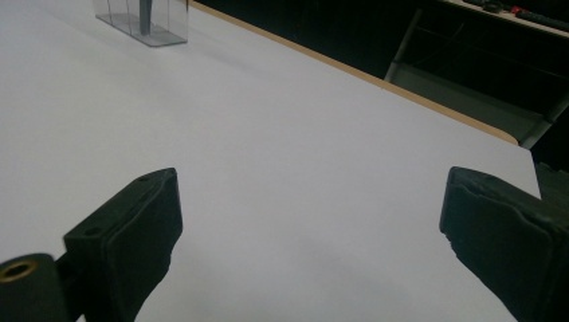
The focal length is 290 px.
the spot at (273, 110) z distance from camera (cm)	31
the spot at (82, 87) observed depth (cm)	27
distant one of the spot at (330, 73), the spot at (444, 278)	spot at (330, 73)
